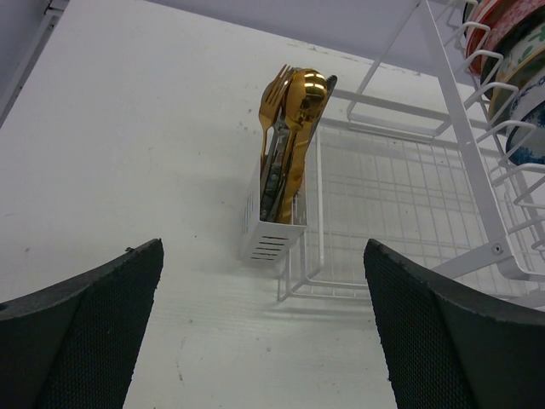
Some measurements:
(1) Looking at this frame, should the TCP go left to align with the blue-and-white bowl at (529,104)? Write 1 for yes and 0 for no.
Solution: 0
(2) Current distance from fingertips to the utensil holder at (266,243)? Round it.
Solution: I'd put it at 22 centimeters.
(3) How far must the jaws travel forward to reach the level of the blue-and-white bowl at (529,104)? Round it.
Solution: Roughly 13 centimeters.
